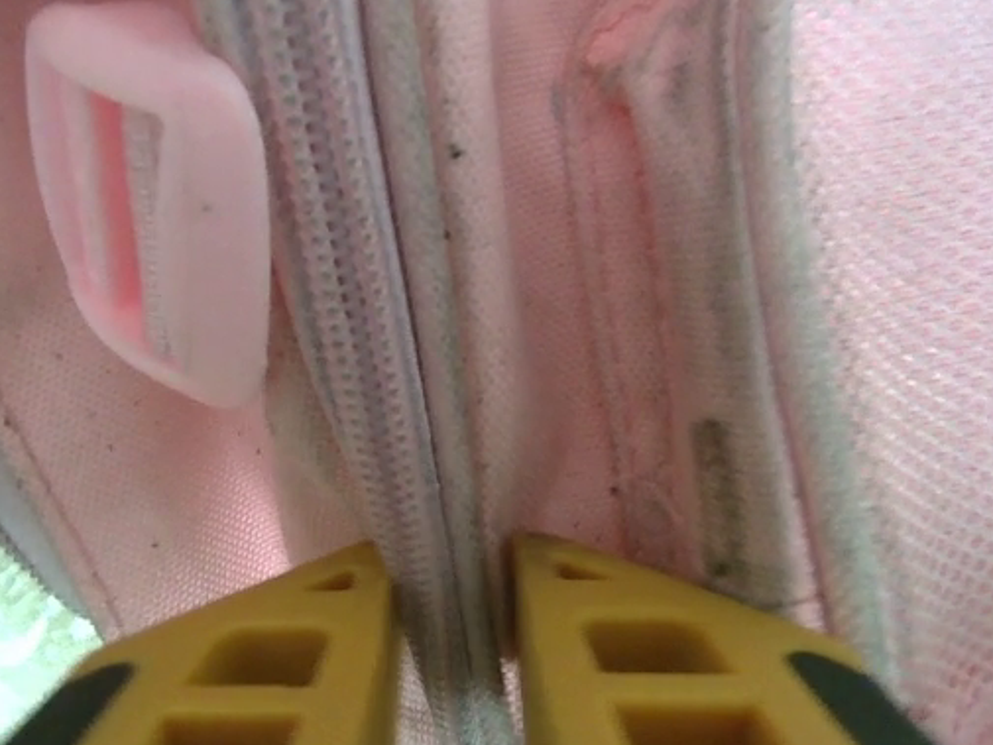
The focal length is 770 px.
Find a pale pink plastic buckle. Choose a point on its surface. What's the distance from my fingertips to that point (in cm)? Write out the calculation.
Where the fingertips would meet: pixel (450, 569), depth: about 9.4 cm
Pale pink plastic buckle: pixel (160, 244), depth: about 8.0 cm
Forward = object depth - fingertip depth = 8.0 - 9.4 = -1.4 cm
Right of the fingertips: about -3.1 cm
Down from the fingertips: about -3.9 cm
Straight-line distance = sqrt(forward^2 + right^2 + down^2) = sqrt((-1.4)^2 + (-3.1)^2 + (-3.9)^2) = 5.2 cm
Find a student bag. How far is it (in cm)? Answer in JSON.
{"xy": [925, 217], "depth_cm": 7.2}
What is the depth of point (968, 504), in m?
0.072
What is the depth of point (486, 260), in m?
0.083
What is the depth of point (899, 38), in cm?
7.2
